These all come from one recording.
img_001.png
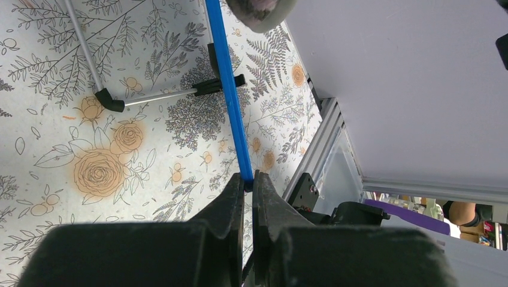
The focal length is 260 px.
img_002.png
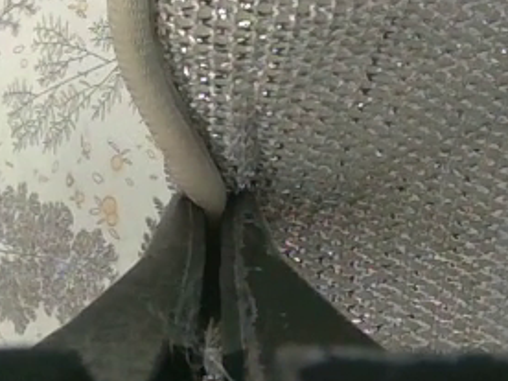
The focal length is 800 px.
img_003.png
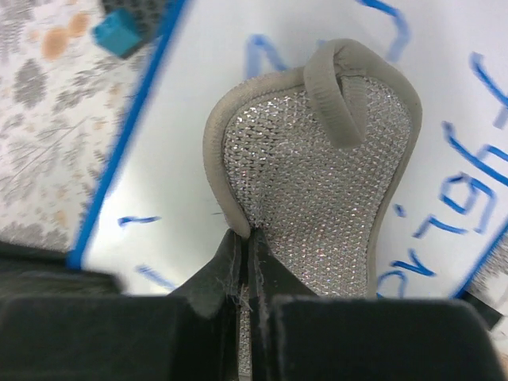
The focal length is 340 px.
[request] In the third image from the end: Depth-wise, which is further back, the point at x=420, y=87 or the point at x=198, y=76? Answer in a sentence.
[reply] Looking at the point at x=420, y=87 and the point at x=198, y=76, the one further back is the point at x=420, y=87.
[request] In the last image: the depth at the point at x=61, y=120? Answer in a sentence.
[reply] Along the camera's viewing axis, the point at x=61, y=120 is 38.2 centimetres out.
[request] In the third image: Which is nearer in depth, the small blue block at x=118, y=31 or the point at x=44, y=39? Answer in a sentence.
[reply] Out of the small blue block at x=118, y=31 and the point at x=44, y=39, closest to the camera is the small blue block at x=118, y=31.
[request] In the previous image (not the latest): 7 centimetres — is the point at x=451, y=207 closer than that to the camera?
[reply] No
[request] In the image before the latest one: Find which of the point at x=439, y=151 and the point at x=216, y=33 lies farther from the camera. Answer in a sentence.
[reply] Seen from the camera, of the point at x=439, y=151 and the point at x=216, y=33 the further one is the point at x=439, y=151.
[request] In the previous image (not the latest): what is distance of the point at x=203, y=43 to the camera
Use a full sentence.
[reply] The distance from the camera to the point at x=203, y=43 comes out to 11.9 centimetres.
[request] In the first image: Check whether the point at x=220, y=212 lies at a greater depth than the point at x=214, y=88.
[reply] No
